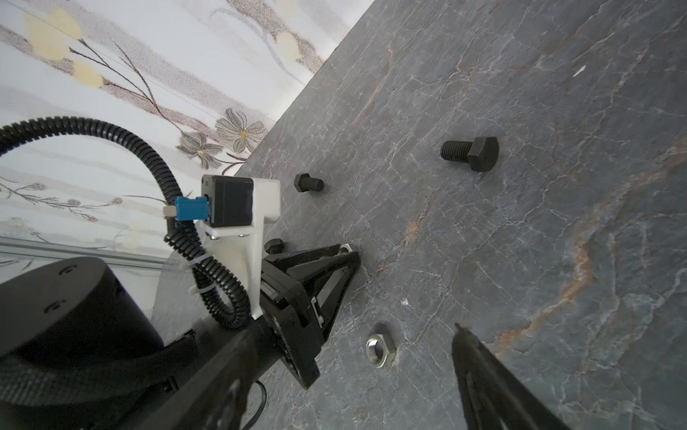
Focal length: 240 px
Input: Would the dark screw at [478, 153] be right of centre in a horizontally flipped copy of this image?
Output: no
Input: If my eyes are on the dark screw at [478, 153] and I'm where the camera is, should I glance right or left to spot the black screw at [273, 245]?
Output: left
Input: To close the horizontal gap between the black screw at [273, 245] and the gripper by moving only the gripper, should it be shifted left or right?
Output: left
